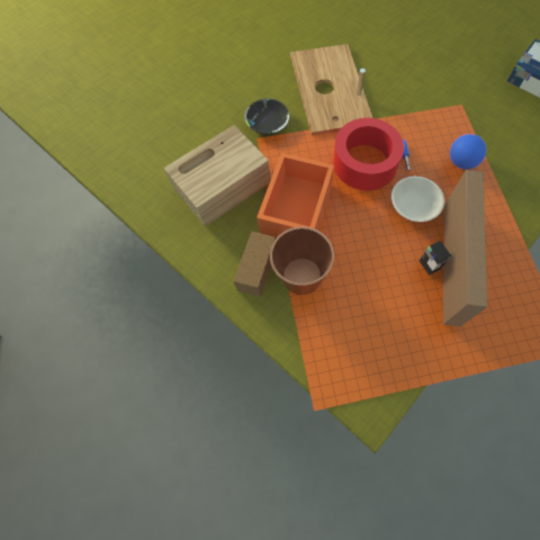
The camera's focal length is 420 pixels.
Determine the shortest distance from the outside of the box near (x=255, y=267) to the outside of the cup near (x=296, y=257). 1.4 cm
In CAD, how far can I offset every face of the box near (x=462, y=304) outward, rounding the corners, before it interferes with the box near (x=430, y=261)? 0.5 cm
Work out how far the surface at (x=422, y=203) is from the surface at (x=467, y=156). 10.1 cm
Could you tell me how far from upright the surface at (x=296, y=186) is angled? 90 deg
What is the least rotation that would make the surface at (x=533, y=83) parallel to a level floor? 90 deg
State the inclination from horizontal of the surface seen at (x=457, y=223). 90 deg
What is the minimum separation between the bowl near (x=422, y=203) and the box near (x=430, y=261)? 4.8 cm
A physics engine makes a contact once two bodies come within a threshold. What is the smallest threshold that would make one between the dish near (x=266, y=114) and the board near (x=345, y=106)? 3.3 cm
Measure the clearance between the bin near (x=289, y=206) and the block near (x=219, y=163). 1.3 cm
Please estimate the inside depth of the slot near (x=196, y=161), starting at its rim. 1.0 cm
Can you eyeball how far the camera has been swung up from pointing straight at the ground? 23 deg
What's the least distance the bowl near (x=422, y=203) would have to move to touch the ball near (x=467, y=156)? 5.6 cm
